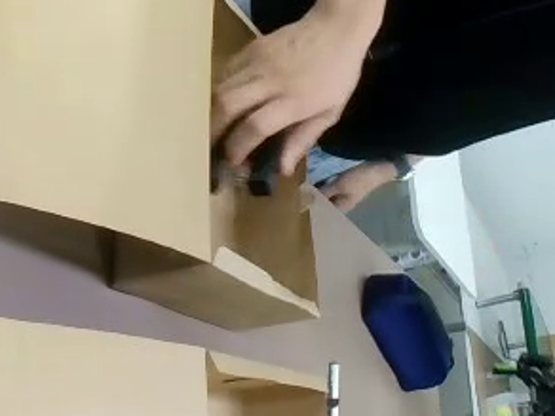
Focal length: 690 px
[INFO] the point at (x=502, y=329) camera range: 256.9cm.
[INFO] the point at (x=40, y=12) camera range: 39.4cm.
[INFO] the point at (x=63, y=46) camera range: 39.8cm.
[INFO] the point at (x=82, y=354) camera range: 35.1cm.
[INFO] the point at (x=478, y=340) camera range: 218.0cm.
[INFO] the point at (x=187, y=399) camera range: 40.0cm.
